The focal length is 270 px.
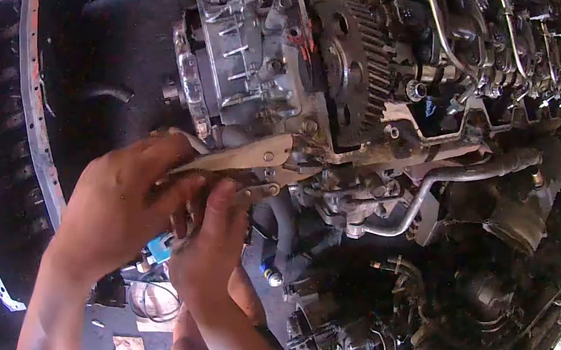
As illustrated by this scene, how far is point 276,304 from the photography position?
3.918 feet

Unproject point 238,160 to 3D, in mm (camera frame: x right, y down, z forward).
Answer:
(-35, -12, 229)

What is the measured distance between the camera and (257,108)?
0.536 meters

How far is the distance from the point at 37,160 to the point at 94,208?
442 mm

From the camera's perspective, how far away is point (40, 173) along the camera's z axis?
1.300 ft

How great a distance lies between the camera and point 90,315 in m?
0.936

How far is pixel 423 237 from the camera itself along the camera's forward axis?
0.655 m

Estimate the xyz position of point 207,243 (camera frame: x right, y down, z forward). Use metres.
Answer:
(-0.062, 0.058, 0.221)

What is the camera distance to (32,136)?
1.255 feet

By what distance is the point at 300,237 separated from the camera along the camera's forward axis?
122.6cm

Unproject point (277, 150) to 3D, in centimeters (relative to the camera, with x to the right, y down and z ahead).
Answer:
(-0.3, -2.2, 23.8)

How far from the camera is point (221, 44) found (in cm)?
49.3

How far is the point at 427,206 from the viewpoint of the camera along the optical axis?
2.019 feet
